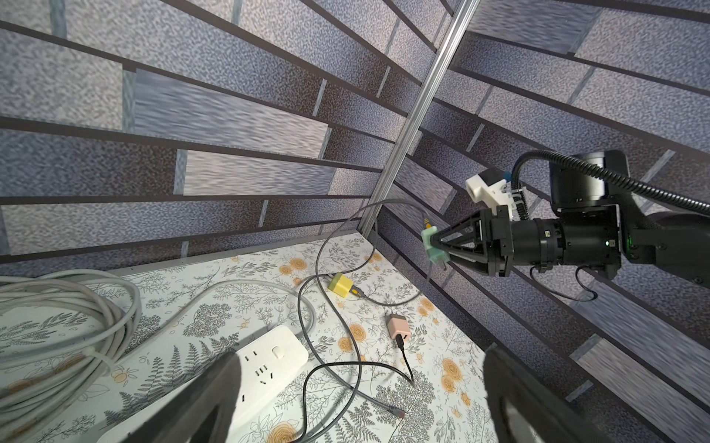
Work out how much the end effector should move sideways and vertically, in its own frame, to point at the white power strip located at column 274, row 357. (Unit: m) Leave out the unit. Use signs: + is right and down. [-0.123, 0.245]
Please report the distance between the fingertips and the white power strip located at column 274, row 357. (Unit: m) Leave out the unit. 0.327
